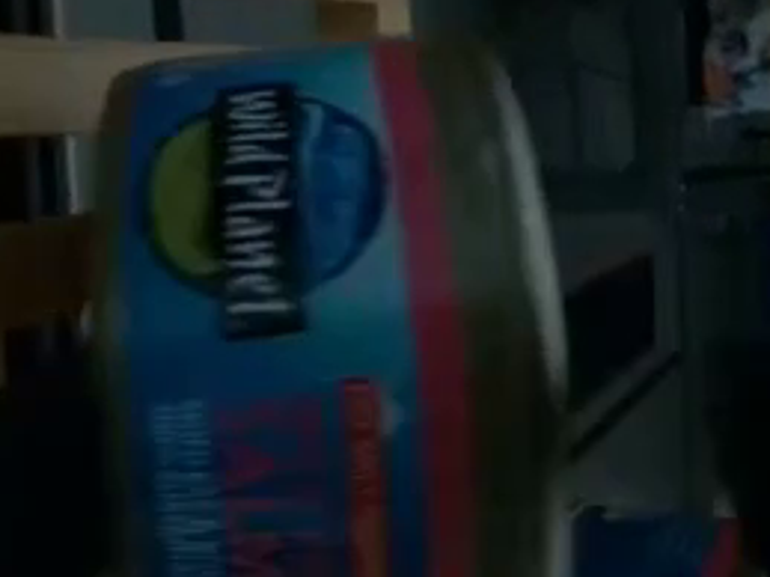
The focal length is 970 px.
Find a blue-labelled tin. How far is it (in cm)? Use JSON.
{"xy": [304, 361], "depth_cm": 9.3}
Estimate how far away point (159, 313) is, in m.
0.095
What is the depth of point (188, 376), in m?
0.093
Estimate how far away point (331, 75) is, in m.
0.104
